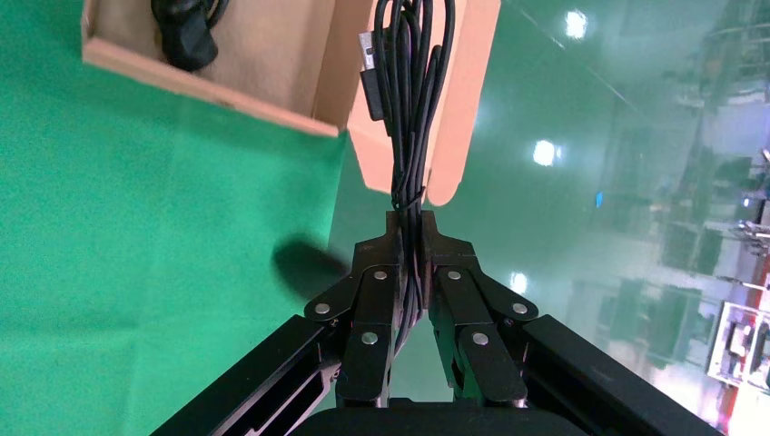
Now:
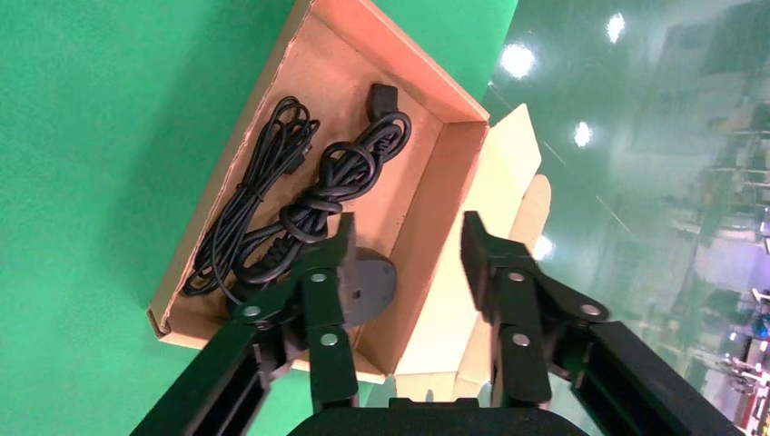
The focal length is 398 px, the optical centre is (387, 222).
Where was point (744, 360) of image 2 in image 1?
[757, 222]
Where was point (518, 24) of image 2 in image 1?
out of view
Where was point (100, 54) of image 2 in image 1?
out of view
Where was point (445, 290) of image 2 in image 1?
hidden
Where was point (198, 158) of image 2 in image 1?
out of view
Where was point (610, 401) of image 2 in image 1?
on the gripper
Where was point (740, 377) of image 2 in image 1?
[755, 240]
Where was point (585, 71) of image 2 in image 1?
out of view
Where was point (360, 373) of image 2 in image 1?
[305, 121]
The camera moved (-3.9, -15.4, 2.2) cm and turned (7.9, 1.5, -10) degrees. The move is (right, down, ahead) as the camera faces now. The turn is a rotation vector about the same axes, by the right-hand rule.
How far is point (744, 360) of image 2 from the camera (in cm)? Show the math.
Match in image 1: (757, 222)
Lens distortion: small
Corrected for the turn = (757, 222) rotated by (-7.9, -1.5, 10) degrees = (735, 340)
Shift in y = 340 − 360 = -20 px
Pixels from centre = 340 − 222 = 118 px
Depth = (focal length × move down − pixels from centre × move ahead) ÷ shift = (398 × (-15.4) − 118 × 2.2) ÷ (-20) = (-6129.2 − 259.6) ÷ (-20) = -6388.8 ÷ (-20) = 319.4 cm
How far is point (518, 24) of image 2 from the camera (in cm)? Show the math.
Match in image 1: out of view, so can't triangulate
Depth by eye ≈ 126.7 cm
